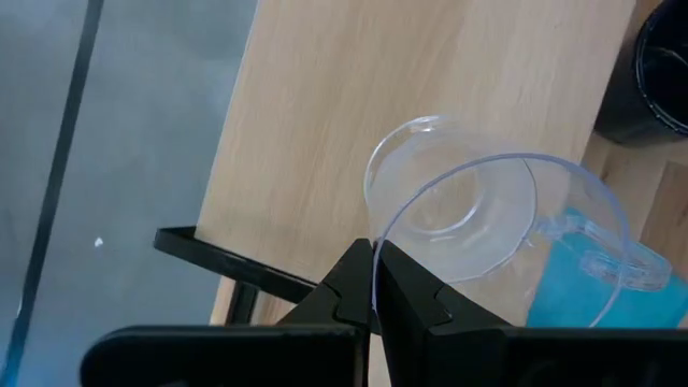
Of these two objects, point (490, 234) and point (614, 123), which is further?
point (614, 123)

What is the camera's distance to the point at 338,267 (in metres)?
0.084

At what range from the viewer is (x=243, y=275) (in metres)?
0.174

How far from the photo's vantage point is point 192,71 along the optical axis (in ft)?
4.000

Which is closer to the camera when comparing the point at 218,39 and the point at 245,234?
the point at 245,234

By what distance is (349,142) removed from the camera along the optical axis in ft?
0.635

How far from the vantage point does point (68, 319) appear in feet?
4.450

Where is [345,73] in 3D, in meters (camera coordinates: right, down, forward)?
(0.000, -0.068, 0.193)

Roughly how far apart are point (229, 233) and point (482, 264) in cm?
14.2

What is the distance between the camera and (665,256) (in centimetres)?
29.0

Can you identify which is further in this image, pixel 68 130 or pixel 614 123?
pixel 68 130

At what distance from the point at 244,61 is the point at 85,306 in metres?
1.568

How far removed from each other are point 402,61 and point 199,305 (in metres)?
1.286

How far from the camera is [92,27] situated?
1.291 m

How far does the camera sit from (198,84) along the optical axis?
1.217m

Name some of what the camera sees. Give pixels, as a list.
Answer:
- glass cup (495,219)

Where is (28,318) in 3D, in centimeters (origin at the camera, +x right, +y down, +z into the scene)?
(-128.4, 49.3, 139.2)

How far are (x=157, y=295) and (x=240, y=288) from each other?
1.127m
